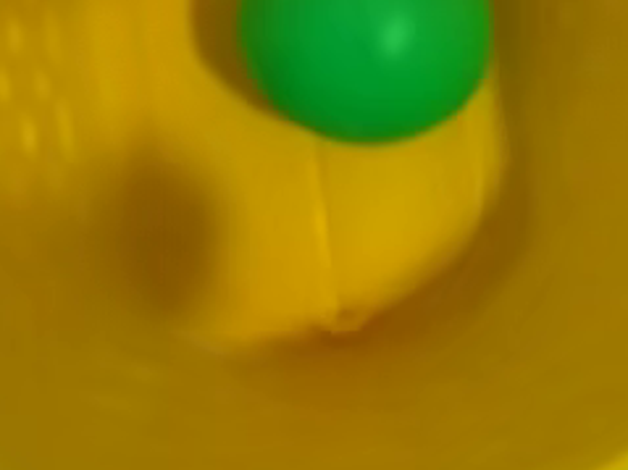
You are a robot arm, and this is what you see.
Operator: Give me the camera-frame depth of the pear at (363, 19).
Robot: I'd say 23.6 cm.
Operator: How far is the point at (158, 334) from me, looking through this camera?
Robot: About 30.1 cm from the camera.
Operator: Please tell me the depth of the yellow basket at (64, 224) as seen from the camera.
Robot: Roughly 27.9 cm from the viewpoint.
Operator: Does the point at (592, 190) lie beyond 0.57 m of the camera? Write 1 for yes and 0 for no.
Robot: 0
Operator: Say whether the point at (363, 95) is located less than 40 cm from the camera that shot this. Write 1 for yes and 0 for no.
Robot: 1
